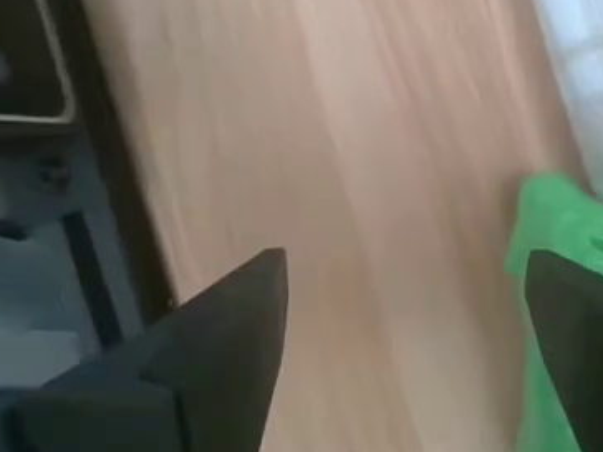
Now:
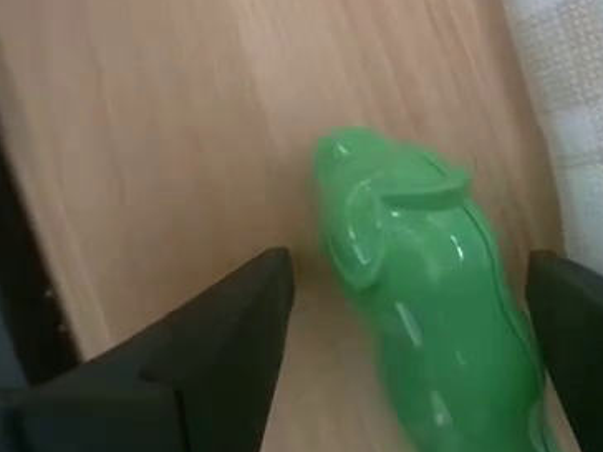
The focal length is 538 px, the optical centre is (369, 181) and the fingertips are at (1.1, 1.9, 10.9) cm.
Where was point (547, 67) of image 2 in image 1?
[602, 138]
